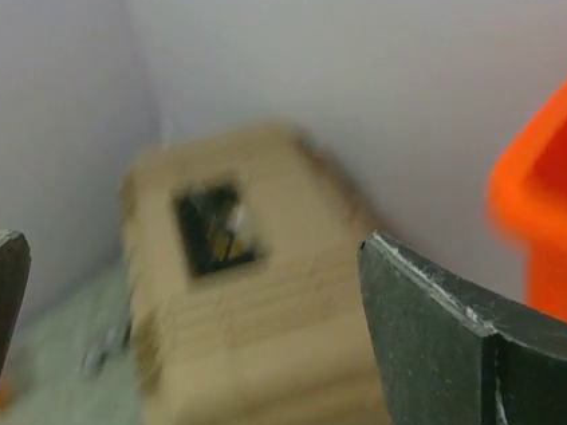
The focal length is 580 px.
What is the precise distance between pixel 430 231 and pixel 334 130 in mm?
170

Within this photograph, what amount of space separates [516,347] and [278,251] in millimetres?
466

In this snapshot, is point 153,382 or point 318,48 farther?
point 318,48

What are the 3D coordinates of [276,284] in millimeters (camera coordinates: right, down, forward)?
(-7, 61, 506)

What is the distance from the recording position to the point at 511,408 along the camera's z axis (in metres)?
0.080

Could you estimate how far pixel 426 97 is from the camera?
0.641 m

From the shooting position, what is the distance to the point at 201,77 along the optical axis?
0.848m

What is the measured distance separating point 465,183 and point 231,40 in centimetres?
35.0

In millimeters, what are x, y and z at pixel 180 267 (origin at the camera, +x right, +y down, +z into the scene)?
(-97, 51, 542)

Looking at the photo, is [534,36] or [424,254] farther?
[424,254]

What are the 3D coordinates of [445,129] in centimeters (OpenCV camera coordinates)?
(17.4, -9.1, 65.0)

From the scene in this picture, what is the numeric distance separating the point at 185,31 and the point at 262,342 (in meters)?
0.525

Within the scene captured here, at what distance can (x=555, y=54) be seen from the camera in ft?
1.772

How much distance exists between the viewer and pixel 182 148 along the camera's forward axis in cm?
72.8

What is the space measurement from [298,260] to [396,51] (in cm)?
26.3

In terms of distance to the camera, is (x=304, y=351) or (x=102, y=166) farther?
(x=102, y=166)

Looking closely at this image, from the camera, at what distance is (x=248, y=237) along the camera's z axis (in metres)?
0.567

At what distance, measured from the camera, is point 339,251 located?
20.91 inches

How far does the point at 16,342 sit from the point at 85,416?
189 mm

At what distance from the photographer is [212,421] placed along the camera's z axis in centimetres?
42.6

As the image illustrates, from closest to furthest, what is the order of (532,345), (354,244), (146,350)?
(532,345) → (146,350) → (354,244)

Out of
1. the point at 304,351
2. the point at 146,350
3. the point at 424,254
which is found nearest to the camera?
the point at 304,351

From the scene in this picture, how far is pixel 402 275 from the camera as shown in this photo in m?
0.121
